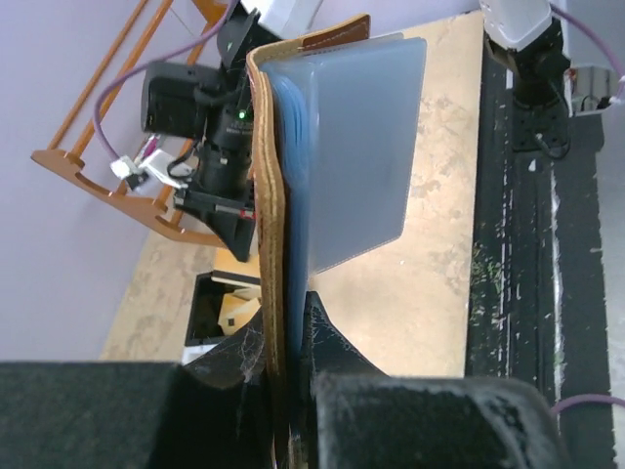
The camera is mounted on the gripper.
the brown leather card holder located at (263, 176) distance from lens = 8.7 centimeters.
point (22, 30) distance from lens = 66.0 centimeters.
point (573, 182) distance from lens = 50.5 centimeters.
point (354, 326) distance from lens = 56.2 centimeters.
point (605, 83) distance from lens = 53.9 centimeters.
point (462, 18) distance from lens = 73.9 centimeters.
